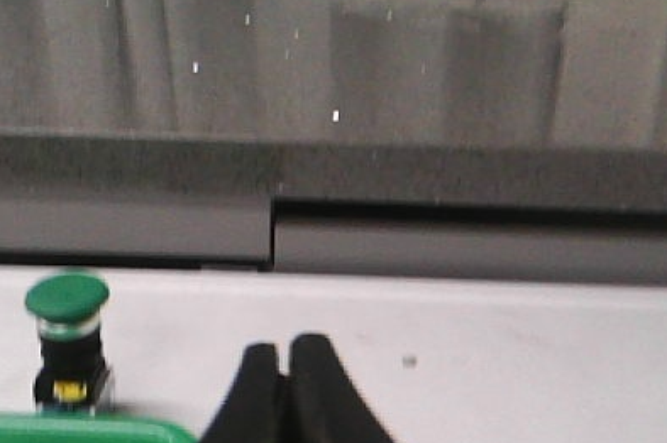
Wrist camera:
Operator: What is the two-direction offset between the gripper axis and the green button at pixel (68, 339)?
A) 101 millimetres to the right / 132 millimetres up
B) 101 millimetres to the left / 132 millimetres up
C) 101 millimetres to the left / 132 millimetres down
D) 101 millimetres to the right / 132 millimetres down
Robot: C) 101 millimetres to the left / 132 millimetres down
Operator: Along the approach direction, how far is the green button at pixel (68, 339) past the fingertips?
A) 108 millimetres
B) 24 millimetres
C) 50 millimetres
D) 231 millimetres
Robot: D) 231 millimetres
